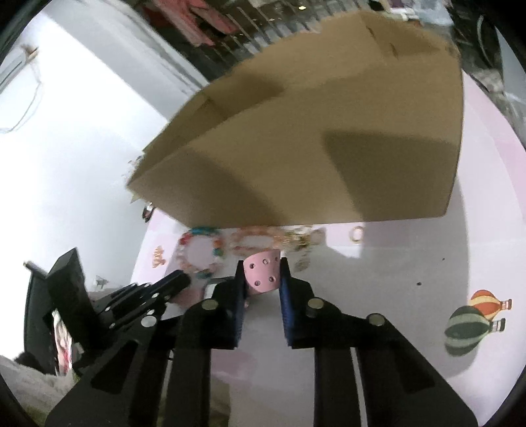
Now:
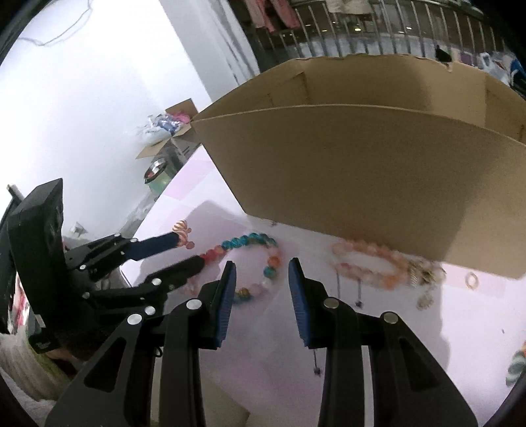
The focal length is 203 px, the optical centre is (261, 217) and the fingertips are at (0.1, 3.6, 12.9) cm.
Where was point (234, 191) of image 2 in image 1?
[176, 217]
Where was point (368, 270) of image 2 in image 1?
[252, 248]
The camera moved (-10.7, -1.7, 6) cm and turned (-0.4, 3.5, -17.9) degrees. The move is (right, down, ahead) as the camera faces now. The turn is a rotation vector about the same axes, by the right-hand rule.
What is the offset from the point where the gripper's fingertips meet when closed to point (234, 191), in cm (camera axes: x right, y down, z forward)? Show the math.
In image 1: (176, 217)
Lens distortion: too large to triangulate
Depth ≈ 19.6 cm
Right of the camera = (x - centre x) · depth / focal length = (234 - 261) · 19.6 / 203 = -2.6 cm
Down from the camera = (y - centre y) · depth / focal length = (191 - 217) · 19.6 / 203 = -2.5 cm
Offset = (right, down, depth) - fingertips = (-2.6, -2.5, 19.6) - (0.1, 3.6, 12.9) = (-2.7, -6.1, 6.7) cm
If I closed now, would that point be between the fingertips? no
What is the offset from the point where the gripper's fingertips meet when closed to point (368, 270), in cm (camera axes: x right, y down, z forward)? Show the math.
In image 1: (252, 248)
Lens distortion: too large to triangulate
Depth ≈ 13.3 cm
Right of the camera ≈ 8.0 cm
Down from the camera ≈ 4.0 cm
Offset = (right, down, depth) - fingertips = (8.0, 4.0, 13.3) - (0.1, 3.6, 12.9) = (7.9, 0.4, 0.4) cm
If I closed now, would that point be between the fingertips? no
